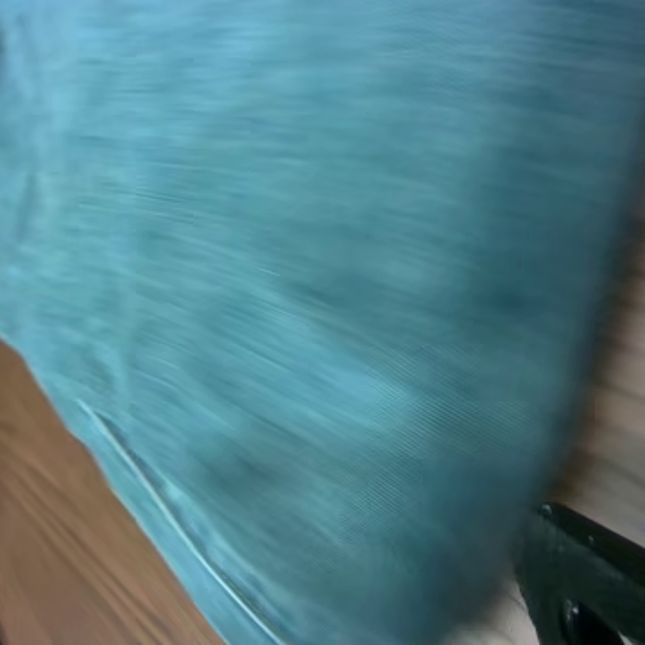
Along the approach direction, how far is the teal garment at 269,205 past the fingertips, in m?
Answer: 0.065
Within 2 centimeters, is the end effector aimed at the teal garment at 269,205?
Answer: No.
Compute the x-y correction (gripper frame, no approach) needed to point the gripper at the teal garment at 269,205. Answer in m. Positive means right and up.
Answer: (0.005, 0.038)
